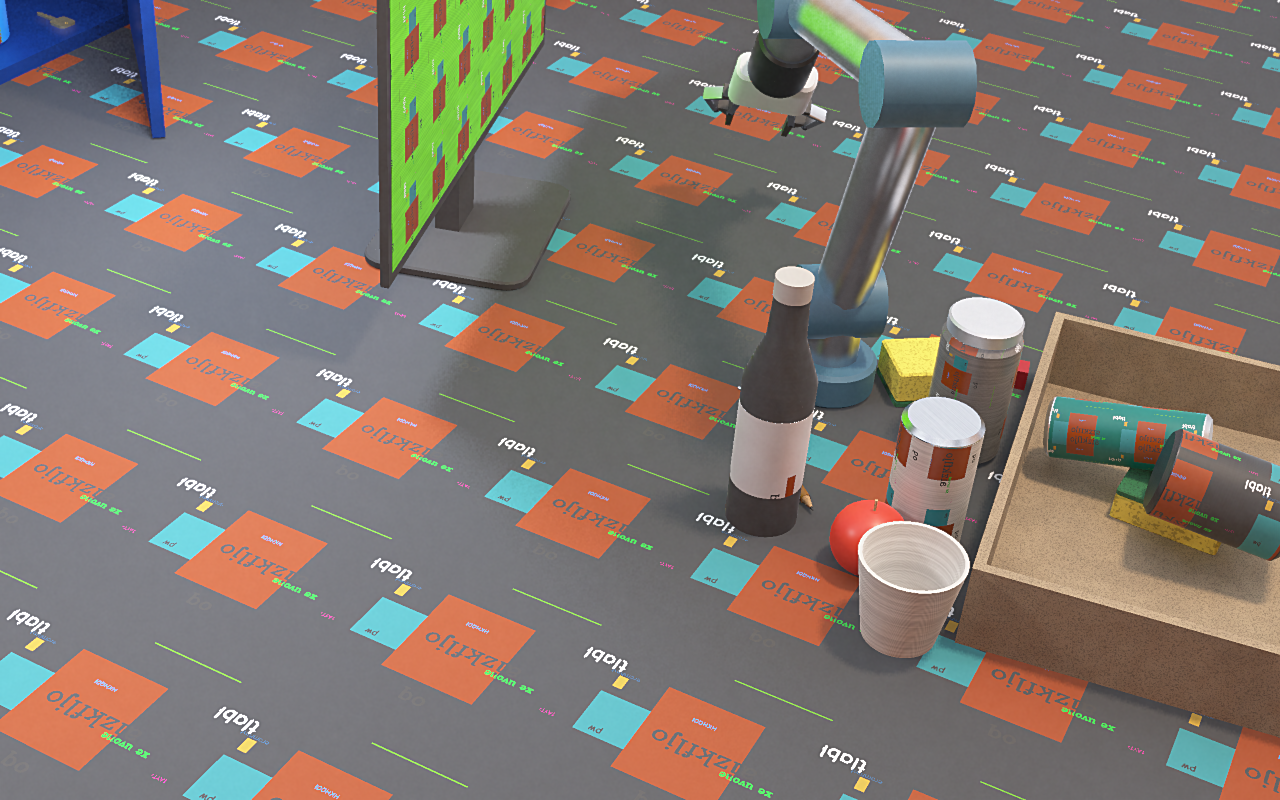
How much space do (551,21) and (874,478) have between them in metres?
0.995

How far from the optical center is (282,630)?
1.302 metres

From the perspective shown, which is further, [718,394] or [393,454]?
[718,394]

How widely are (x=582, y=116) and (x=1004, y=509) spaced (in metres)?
0.861

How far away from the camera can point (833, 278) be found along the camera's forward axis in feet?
4.976

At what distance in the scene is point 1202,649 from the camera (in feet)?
4.165

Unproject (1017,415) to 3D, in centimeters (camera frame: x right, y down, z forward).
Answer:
(34.7, 1.4, 160.6)

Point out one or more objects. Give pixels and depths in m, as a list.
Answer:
- bottle [775,415]: 1.364 m
- can [1115,431]: 1.470 m

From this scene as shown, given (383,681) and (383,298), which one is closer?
(383,681)

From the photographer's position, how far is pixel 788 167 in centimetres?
198.0

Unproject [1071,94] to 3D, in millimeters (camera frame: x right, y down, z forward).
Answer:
(543, -385, 2202)

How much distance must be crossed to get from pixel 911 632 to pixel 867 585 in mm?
49

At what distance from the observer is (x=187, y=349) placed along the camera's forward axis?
159.5 cm

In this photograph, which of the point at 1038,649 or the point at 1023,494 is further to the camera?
the point at 1023,494

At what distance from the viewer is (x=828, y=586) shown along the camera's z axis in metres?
1.389

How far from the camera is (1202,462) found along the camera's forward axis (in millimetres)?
1380

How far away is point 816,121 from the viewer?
1807mm

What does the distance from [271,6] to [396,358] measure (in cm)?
82.7
